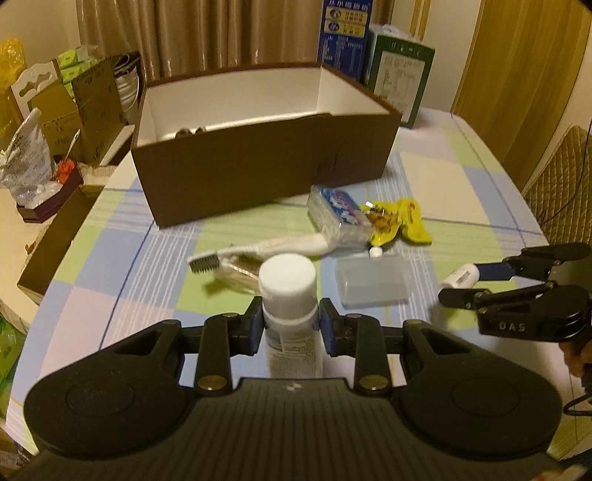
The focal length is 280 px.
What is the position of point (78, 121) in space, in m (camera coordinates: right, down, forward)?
(-0.805, -0.430, 0.730)

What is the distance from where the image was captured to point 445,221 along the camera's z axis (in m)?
0.362

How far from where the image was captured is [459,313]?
26.4cm

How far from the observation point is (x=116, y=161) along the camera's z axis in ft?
3.381

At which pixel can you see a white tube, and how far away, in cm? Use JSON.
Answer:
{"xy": [289, 300], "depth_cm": 11.4}

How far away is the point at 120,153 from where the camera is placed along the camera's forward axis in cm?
105.8

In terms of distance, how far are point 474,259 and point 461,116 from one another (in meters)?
0.561

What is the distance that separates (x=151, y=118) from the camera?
0.403 metres

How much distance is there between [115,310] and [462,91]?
886 millimetres

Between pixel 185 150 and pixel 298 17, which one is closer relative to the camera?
pixel 185 150

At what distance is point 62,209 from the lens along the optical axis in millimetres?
511

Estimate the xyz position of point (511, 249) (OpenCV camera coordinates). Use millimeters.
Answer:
(342, 21, 334)

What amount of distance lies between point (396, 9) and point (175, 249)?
4.597 feet

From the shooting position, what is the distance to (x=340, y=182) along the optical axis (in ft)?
1.246

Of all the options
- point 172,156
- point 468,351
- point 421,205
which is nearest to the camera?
point 468,351

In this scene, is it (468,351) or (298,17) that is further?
(298,17)

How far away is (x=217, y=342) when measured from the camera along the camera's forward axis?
8.0 centimetres

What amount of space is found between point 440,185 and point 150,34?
5.011ft
